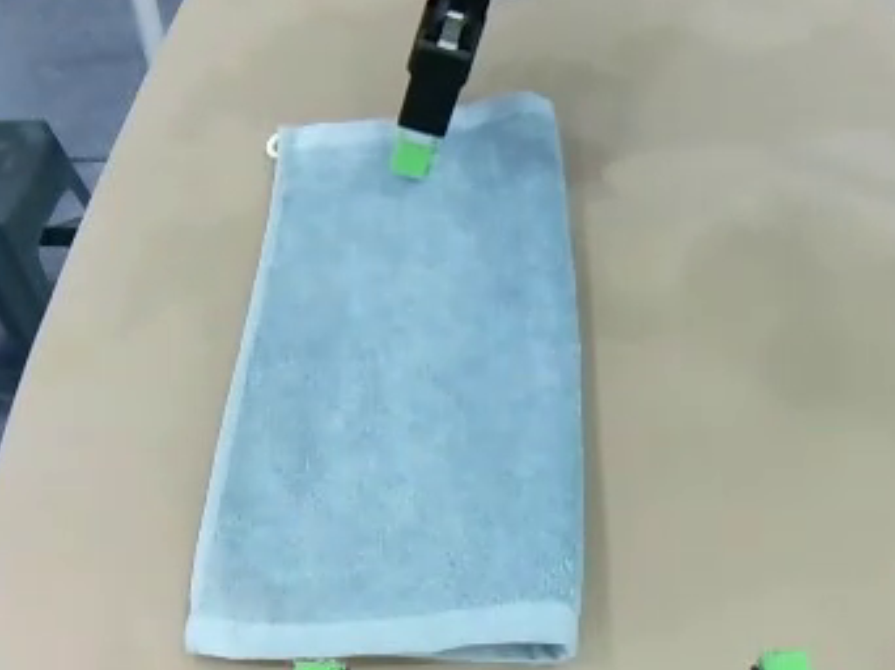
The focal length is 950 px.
width of the towel at (393, 503) in scene (inches) ... 7.0
the towel at (393, 503) range from camera (inches) ... 17.3
